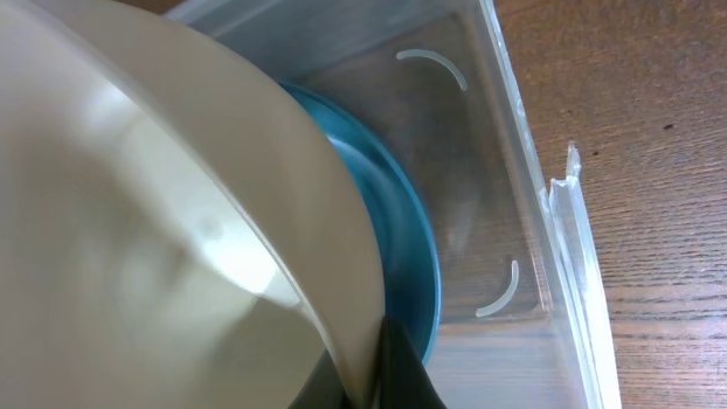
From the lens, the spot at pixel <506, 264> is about 20 cm away.
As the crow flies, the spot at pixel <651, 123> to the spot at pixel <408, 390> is 17 cm.
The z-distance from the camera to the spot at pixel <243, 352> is 14 cm.
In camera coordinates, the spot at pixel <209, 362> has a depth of 14 cm.
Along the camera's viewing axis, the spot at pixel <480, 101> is 18 cm out.
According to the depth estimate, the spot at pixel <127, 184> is 13 cm from the camera.
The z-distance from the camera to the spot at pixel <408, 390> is 6 cm.
